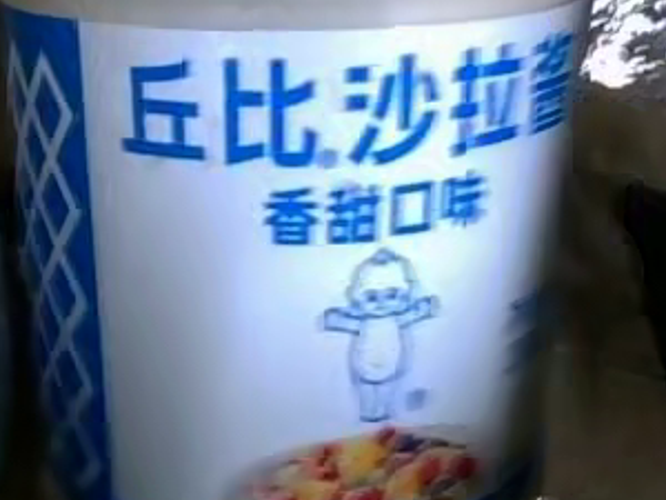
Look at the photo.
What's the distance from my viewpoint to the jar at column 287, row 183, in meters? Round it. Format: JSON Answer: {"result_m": 0.07}
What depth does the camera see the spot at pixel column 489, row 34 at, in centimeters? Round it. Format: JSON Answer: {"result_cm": 7}
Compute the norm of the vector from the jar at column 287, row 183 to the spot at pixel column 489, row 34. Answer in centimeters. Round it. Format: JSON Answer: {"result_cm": 2}
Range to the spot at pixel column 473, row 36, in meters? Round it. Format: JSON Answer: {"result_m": 0.07}
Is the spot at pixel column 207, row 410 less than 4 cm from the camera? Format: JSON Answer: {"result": false}
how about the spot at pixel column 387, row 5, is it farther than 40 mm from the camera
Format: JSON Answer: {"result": true}
